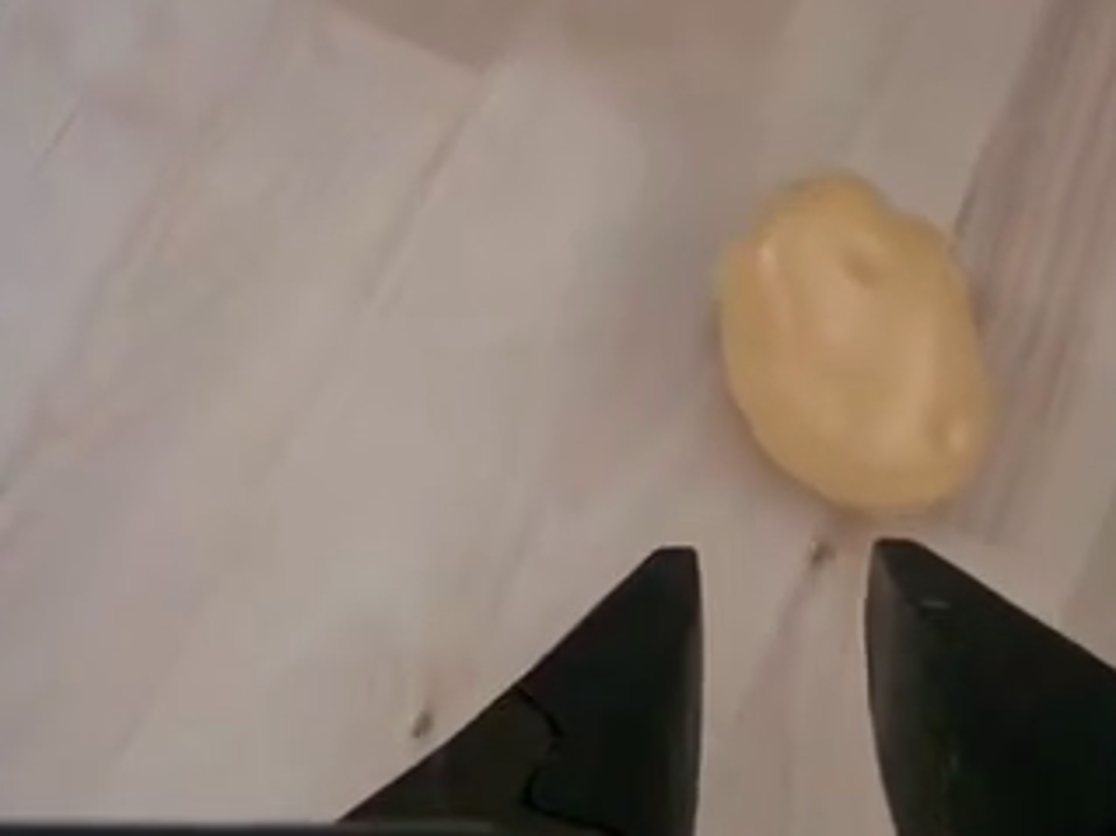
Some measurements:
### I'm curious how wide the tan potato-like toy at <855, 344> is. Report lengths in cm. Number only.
4.2

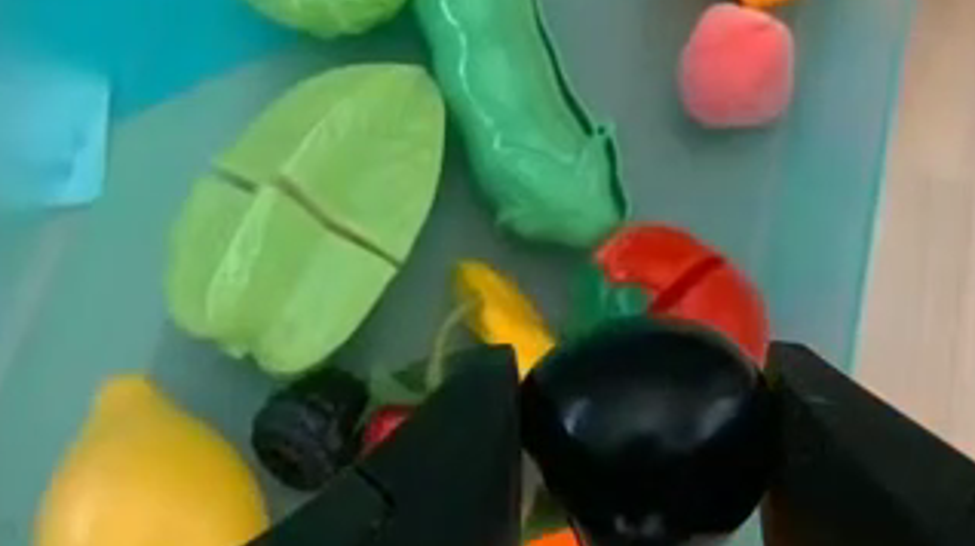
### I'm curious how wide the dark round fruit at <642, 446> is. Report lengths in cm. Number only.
2.3

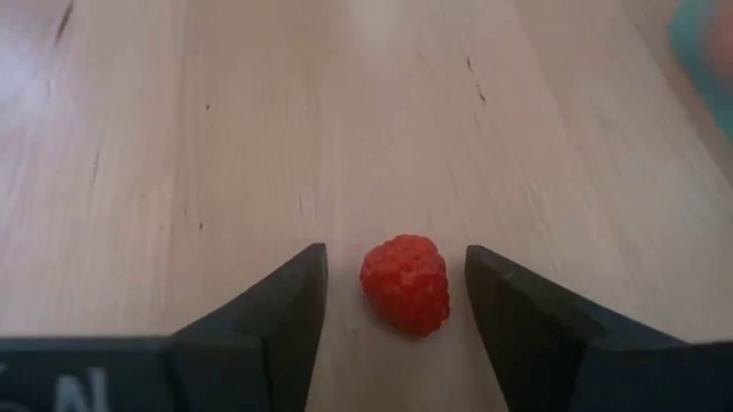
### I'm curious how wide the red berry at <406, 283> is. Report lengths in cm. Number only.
2.3

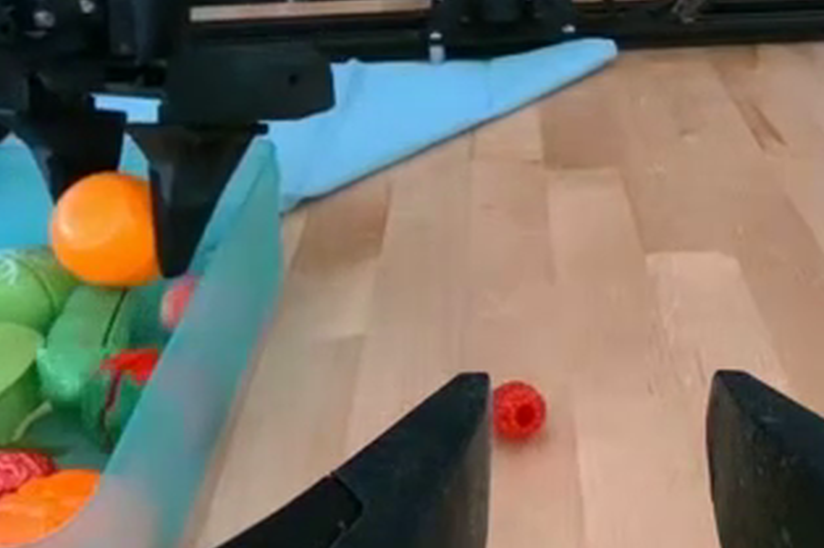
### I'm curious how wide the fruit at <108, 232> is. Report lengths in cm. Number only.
4.2

